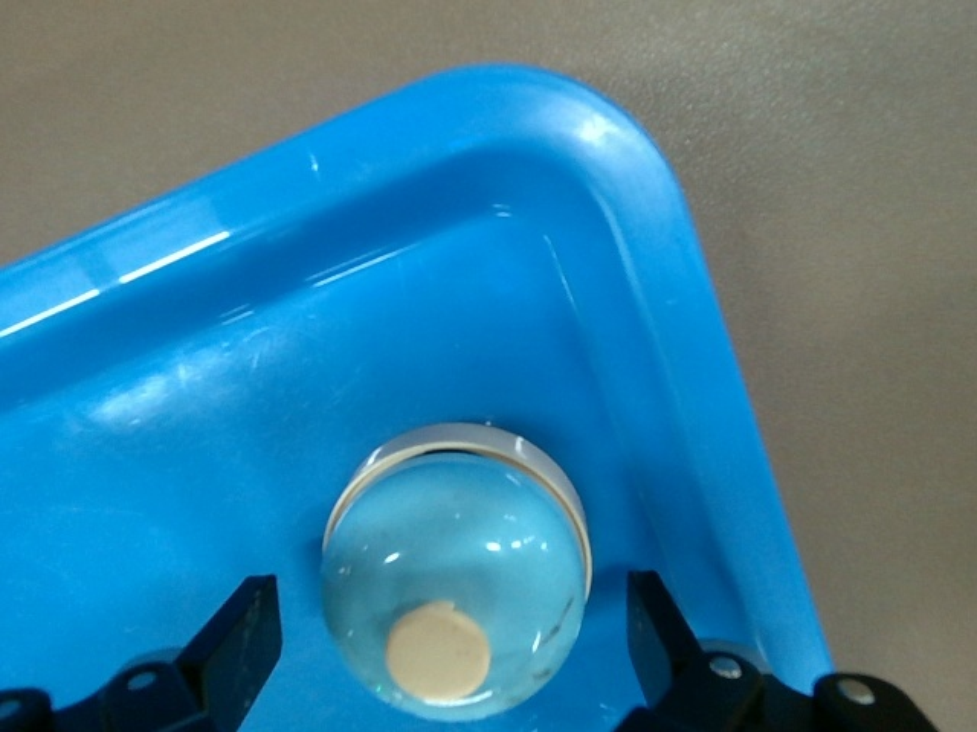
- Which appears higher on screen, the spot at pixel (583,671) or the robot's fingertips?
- the robot's fingertips
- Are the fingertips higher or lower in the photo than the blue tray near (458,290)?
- lower
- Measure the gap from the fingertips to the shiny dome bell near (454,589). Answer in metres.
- roughly 0.054 metres
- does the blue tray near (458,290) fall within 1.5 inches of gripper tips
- no
